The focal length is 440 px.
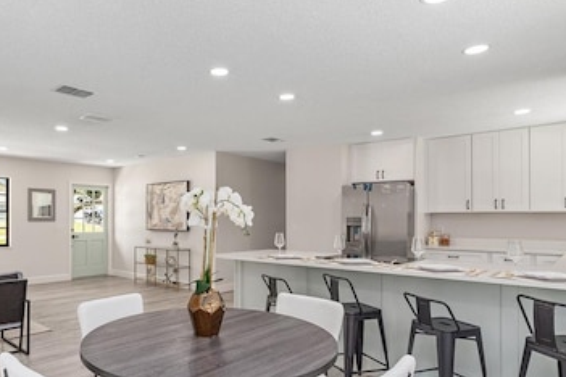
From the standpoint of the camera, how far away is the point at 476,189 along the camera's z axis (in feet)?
20.6

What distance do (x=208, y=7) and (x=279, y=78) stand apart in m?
1.30

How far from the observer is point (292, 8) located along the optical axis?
97.8 inches

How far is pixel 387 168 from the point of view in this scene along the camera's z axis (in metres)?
6.65

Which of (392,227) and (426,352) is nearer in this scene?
(426,352)

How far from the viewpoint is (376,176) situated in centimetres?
673

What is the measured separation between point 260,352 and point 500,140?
17.6 feet

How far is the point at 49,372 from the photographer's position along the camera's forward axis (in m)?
3.29

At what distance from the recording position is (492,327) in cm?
319

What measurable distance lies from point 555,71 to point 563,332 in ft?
6.46

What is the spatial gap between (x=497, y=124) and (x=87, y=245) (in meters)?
7.49

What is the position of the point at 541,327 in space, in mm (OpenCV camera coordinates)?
(1349, 757, 2553)

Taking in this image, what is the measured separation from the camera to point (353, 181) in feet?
22.7

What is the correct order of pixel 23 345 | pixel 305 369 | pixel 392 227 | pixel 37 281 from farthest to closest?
pixel 37 281, pixel 392 227, pixel 23 345, pixel 305 369

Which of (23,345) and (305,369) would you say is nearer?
(305,369)

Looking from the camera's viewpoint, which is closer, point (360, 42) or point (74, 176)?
point (360, 42)

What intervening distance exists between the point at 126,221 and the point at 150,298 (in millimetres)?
2822

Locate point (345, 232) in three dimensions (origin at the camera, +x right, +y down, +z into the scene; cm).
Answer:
(87, 67, 668)

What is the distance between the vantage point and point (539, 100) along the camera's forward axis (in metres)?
4.65

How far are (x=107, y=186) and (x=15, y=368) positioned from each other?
8493 millimetres

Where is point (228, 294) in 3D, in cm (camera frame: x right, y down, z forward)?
(-98, 183, 744)

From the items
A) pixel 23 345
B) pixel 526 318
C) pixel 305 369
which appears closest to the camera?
pixel 305 369

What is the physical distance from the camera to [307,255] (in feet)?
14.2
